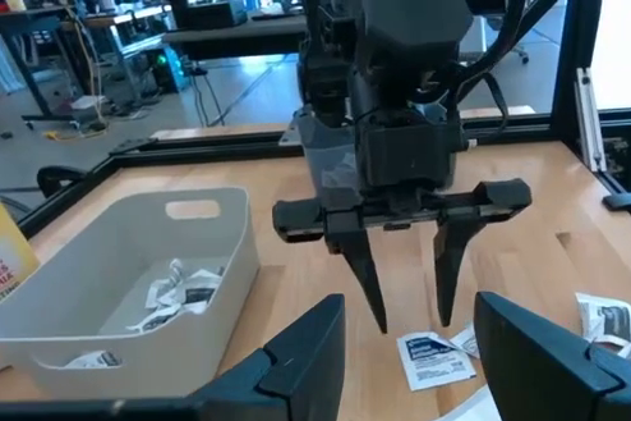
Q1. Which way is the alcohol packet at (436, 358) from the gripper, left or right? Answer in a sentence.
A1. That's right.

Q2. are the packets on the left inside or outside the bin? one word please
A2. inside

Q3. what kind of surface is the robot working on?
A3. it's working on a light wooden tabletop.

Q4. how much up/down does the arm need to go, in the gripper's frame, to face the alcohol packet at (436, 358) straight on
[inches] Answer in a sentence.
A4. Shift 5 inches down to line up.

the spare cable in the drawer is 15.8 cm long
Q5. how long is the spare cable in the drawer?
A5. 15.8 cm

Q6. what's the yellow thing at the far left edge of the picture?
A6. a yellow container with red lettering, partly cut off

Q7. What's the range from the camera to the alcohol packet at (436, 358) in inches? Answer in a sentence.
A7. It's 12 inches away.

